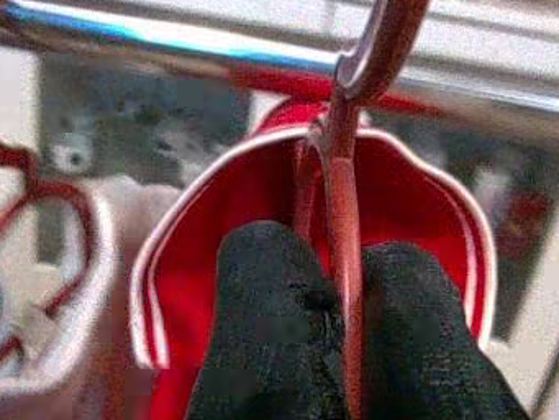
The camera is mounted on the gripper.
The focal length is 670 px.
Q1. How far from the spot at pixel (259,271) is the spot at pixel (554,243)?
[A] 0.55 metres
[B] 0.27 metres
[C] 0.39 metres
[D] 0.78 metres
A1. [D] 0.78 metres

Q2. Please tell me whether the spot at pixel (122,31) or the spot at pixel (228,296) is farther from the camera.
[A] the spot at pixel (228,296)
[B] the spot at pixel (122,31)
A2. [B] the spot at pixel (122,31)

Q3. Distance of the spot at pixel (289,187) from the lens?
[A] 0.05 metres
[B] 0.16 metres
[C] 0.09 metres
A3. [B] 0.16 metres

